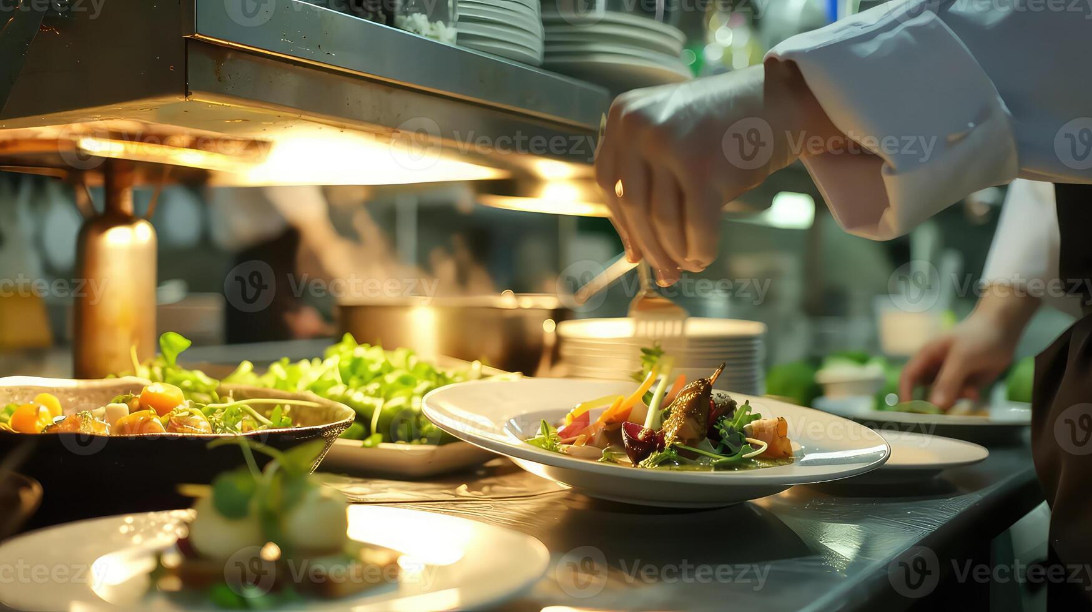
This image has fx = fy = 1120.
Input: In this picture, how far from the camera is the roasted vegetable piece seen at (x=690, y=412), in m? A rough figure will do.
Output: roughly 0.72 metres
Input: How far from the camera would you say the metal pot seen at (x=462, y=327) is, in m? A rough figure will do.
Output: roughly 1.04 metres
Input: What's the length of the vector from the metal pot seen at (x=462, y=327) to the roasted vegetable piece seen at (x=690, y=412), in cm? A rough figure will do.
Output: roughly 36 centimetres
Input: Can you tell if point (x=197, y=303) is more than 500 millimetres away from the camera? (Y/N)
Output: Y
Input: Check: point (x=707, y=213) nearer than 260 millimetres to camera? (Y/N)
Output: N
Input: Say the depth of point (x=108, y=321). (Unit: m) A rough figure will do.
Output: roughly 0.87 metres
